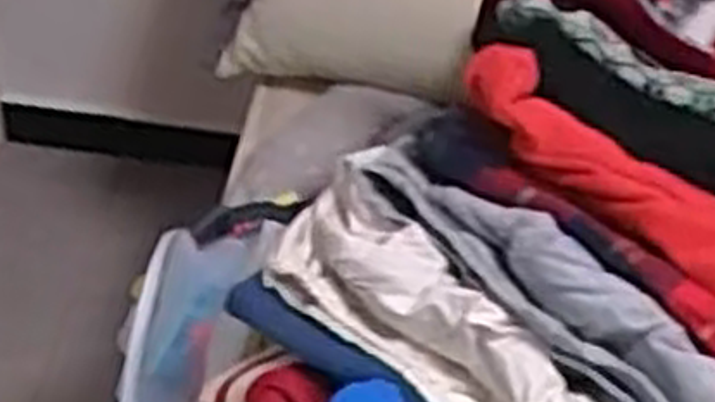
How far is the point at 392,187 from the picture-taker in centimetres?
96.2

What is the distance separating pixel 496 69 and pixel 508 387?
0.744 ft

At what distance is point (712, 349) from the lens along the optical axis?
2.846 ft

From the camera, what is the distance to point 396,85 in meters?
1.509

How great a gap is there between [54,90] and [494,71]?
1.347 m

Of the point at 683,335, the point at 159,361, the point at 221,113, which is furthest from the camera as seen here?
the point at 221,113

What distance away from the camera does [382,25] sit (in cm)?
150.9

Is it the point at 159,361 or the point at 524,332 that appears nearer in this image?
the point at 524,332

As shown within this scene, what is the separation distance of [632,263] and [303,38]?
0.751m

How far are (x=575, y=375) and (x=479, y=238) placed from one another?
0.124 meters

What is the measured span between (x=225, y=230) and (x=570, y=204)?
1.266 ft

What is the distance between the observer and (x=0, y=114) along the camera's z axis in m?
2.230

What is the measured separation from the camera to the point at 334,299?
0.928 metres

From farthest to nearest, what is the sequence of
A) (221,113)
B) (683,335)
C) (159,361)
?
1. (221,113)
2. (159,361)
3. (683,335)

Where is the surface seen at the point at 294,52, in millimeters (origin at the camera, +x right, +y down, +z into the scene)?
(-74, -175, 1573)

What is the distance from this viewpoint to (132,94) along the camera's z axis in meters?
2.085

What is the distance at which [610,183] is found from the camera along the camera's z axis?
901 millimetres

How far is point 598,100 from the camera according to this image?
99.3 cm

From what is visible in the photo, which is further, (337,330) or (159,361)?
(159,361)

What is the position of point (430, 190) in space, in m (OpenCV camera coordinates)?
(0.053, -0.007, 0.955)

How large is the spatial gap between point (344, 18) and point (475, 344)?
70.4cm

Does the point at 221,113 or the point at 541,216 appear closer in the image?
the point at 541,216

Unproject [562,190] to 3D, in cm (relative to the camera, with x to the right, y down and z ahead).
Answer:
(14.2, -0.7, 91.2)
